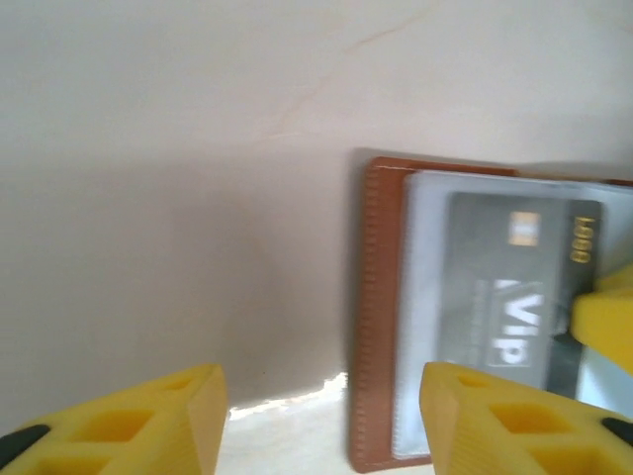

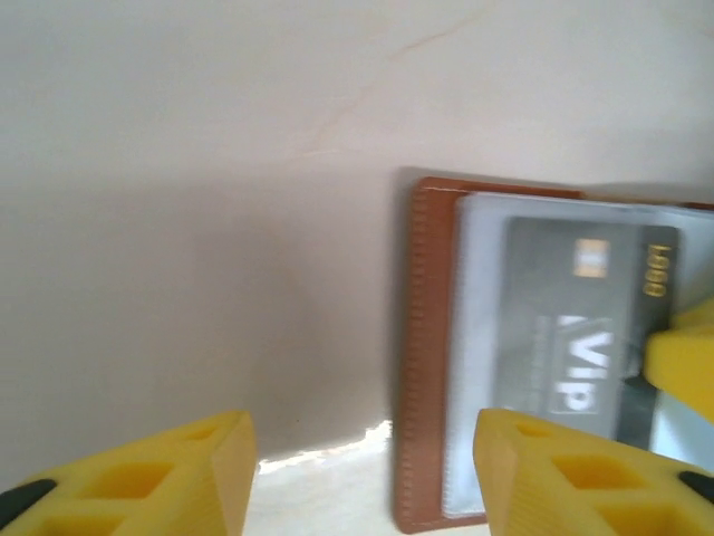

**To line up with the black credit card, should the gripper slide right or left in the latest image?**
right

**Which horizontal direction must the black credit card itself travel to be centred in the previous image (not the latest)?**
left

